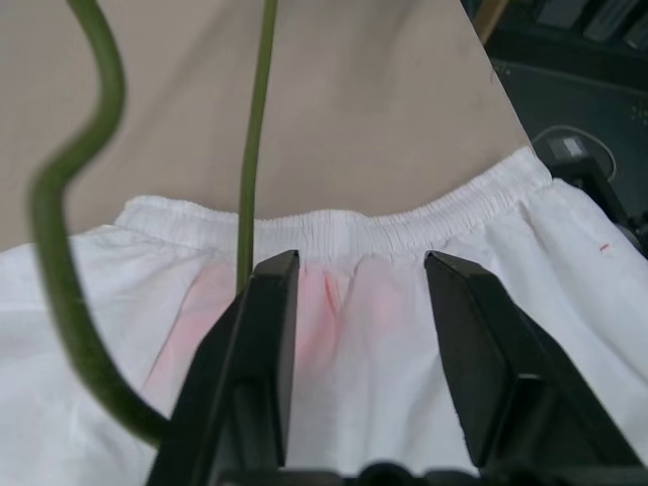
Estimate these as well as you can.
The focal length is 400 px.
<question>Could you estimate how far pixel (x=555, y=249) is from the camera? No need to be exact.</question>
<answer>23 centimeters</answer>
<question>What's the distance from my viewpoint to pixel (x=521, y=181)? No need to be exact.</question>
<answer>24 centimeters</answer>
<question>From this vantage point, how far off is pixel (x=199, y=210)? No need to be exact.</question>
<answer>22 centimeters</answer>
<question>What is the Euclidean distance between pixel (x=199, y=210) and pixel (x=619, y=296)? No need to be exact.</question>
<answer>23 centimeters</answer>
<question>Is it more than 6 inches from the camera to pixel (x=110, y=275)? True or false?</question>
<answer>true</answer>
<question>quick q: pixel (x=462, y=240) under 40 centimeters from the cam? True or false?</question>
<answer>true</answer>
